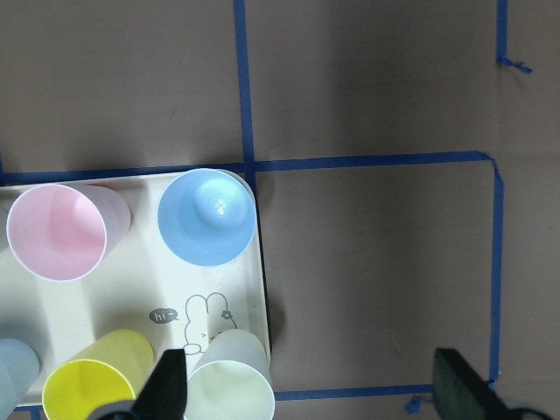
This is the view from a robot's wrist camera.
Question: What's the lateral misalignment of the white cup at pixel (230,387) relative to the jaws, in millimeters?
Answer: left 65 millimeters

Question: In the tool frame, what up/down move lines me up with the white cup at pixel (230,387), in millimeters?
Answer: down 143 millimeters

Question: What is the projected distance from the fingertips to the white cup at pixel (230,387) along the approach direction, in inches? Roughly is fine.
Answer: about 9 inches

